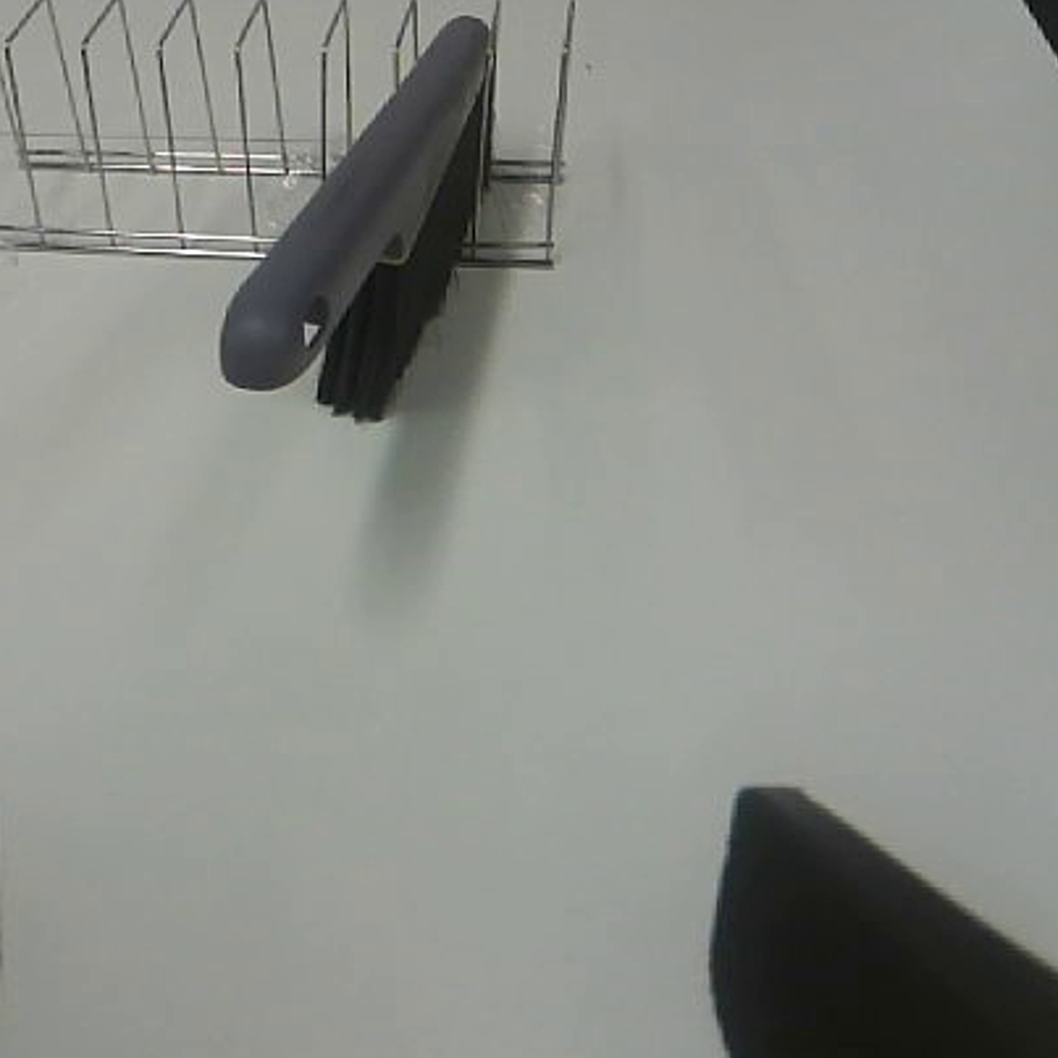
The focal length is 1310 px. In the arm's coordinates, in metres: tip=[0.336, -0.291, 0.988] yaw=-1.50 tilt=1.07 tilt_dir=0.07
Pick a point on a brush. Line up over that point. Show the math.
Brush: pixel (368, 206)
Where the gripper would land: below the picture
Offset right in the picture ~ 0.014 m
Offset up in the picture ~ 0.338 m
Picture right, in the arm's axes = (cos(yaw), sin(yaw)) = (cos(-1.50), sin(-1.50)) = (0.071, -0.997)
Picture up, in the arm's axes = (-sin(yaw), cos(yaw)) = (0.997, 0.071)
Move = offset right * picture right + offset up * picture up = 0.014 * (0.071, -0.997) + 0.338 * (0.997, 0.071) = (0.338, 0.010) m
Goal = tip + move = (0.336, -0.291) + (0.338, 0.010) = (0.674, -0.281) m
Length of the move = sqrt(0.338**2 + 0.010**2) = 0.338 m
Lined up to begin with (within 0.02 m)? 0.338 >= 0.02, so no
